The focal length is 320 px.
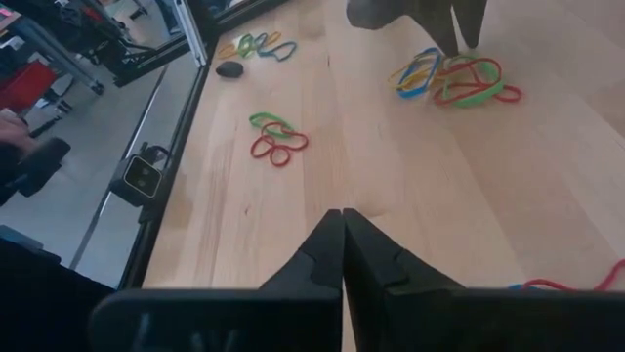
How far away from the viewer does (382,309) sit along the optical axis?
0.216 feet

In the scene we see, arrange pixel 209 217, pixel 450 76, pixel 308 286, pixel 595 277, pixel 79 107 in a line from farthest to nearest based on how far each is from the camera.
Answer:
pixel 79 107, pixel 209 217, pixel 450 76, pixel 595 277, pixel 308 286

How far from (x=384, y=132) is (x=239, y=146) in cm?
18.3

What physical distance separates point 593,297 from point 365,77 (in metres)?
0.362

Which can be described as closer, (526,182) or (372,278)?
(372,278)

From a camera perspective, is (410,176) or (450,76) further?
(450,76)

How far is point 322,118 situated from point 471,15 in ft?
0.580

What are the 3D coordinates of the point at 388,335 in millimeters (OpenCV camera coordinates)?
(16, 32, 64)

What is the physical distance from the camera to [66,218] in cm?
224.3

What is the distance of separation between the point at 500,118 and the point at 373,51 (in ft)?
0.632

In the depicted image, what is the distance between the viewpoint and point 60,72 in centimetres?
316.1

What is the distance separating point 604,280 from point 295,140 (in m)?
0.272

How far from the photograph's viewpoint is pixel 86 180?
2475 mm

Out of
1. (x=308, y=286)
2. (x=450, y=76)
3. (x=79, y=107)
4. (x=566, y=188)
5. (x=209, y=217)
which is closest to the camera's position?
(x=308, y=286)

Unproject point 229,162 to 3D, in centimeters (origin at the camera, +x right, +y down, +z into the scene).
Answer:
(-9.6, -1.5, 38.2)

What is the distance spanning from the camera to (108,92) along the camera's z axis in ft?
11.956

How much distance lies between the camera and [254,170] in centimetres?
35.3

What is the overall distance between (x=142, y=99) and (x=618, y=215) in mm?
3473

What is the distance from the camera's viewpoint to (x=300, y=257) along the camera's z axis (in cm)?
7.0

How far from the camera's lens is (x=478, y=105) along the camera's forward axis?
0.913 feet

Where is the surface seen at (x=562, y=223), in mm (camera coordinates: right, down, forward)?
(156, 30, 194)

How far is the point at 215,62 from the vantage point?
23.84 inches

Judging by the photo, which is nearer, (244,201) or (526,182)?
(526,182)
